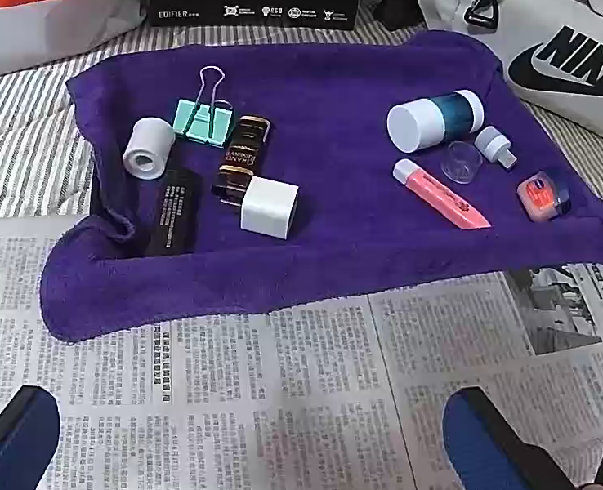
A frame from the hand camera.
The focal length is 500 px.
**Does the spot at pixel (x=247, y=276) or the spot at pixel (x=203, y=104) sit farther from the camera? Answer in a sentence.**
Measured from the camera, the farther of the spot at pixel (x=247, y=276) and the spot at pixel (x=203, y=104) is the spot at pixel (x=203, y=104).

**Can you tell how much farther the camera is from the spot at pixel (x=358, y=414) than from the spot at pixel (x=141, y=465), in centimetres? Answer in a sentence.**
From the camera, the spot at pixel (x=358, y=414) is more distant than the spot at pixel (x=141, y=465) by 3.3 centimeters.

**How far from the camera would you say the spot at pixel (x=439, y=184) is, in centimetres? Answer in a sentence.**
From where the picture was taken, the spot at pixel (x=439, y=184) is about 33.2 centimeters away.

